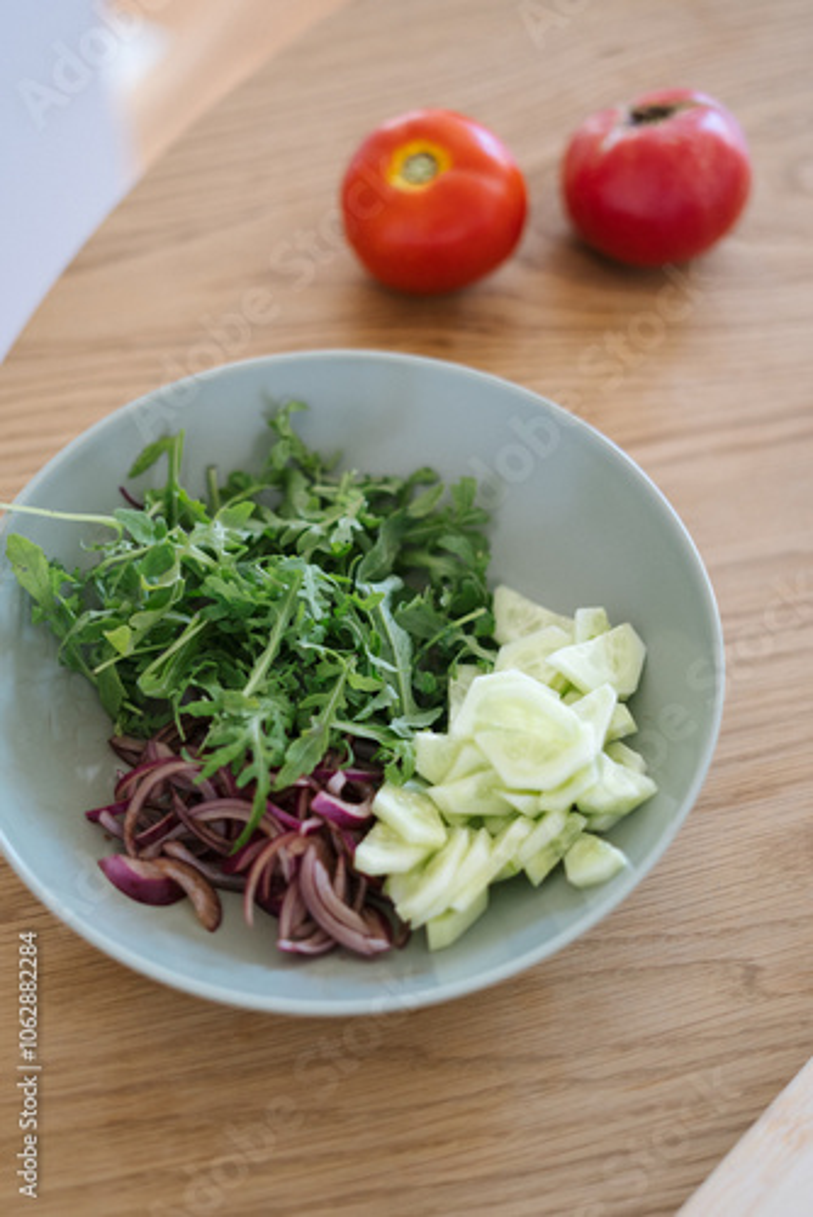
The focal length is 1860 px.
Estimate the red tomato at (655, 178)'s real width, not how big it looks in the image.
83 mm

